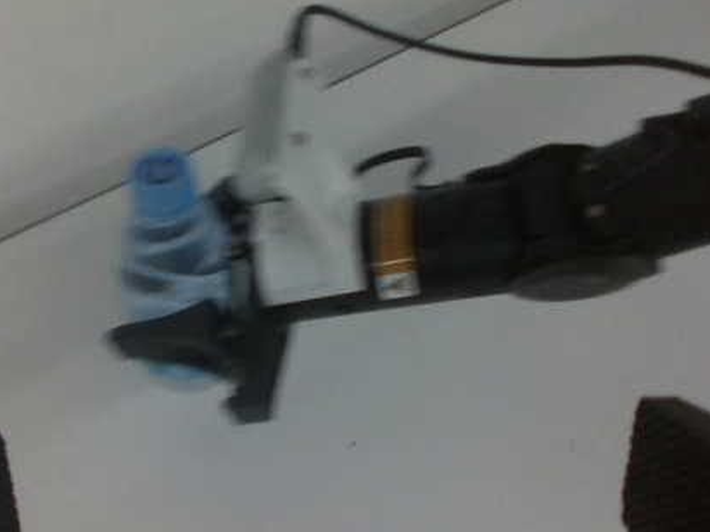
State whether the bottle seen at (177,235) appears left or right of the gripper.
For the bottle seen at (177,235), it's left.
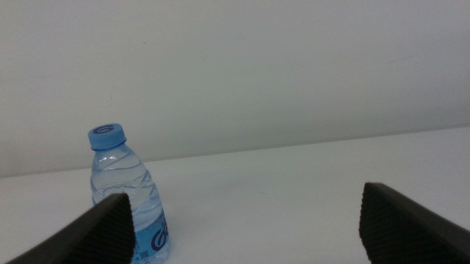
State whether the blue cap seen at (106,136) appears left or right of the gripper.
For the blue cap seen at (106,136), it's left.
